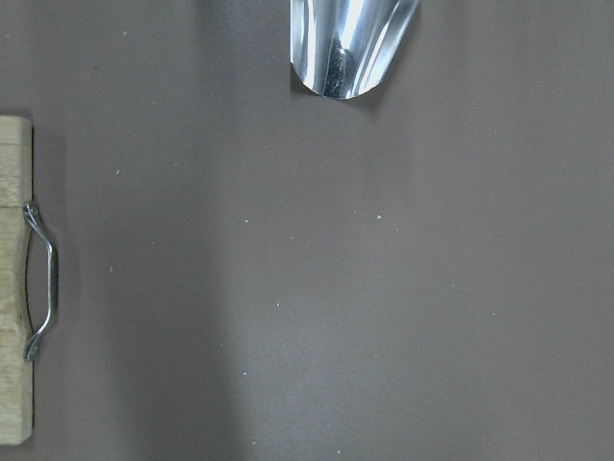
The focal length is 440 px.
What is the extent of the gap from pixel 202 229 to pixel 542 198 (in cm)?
26.8

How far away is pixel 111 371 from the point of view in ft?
1.115

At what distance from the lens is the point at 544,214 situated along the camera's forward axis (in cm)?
35.3

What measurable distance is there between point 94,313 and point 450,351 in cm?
27.8

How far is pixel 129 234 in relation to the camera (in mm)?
337

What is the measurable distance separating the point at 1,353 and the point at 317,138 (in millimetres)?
280

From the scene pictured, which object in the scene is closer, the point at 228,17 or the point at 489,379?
the point at 228,17

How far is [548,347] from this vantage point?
0.358m

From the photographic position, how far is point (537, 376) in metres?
0.358

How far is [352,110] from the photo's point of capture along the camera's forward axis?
34.2 cm

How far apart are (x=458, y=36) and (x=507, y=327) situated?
23.3 cm

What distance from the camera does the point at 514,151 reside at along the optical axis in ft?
1.147

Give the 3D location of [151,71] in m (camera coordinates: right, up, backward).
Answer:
(-0.118, 0.118, -0.333)

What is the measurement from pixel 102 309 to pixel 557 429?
0.376 metres

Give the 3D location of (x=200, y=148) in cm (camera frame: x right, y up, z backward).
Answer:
(-8.2, 6.1, -33.7)

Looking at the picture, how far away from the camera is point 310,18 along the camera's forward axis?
0.318m

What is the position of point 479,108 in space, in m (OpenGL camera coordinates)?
(0.134, 0.095, -0.347)

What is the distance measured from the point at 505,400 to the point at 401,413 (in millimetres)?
85

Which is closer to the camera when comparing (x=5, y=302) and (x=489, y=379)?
(x=5, y=302)

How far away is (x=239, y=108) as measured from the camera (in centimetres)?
33.7
